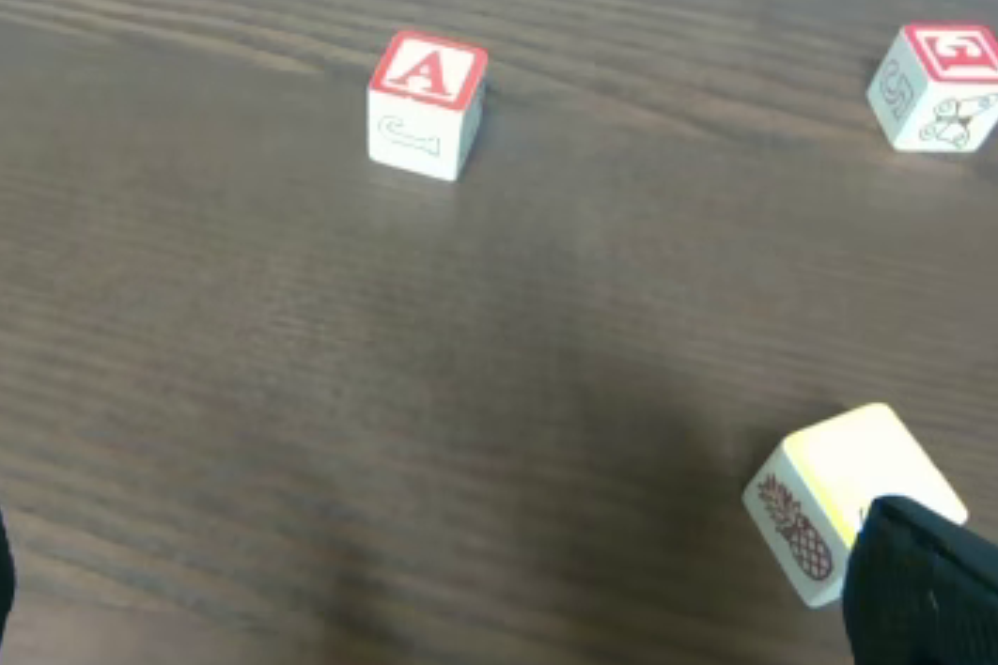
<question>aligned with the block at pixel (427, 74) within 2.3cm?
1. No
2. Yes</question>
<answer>2</answer>
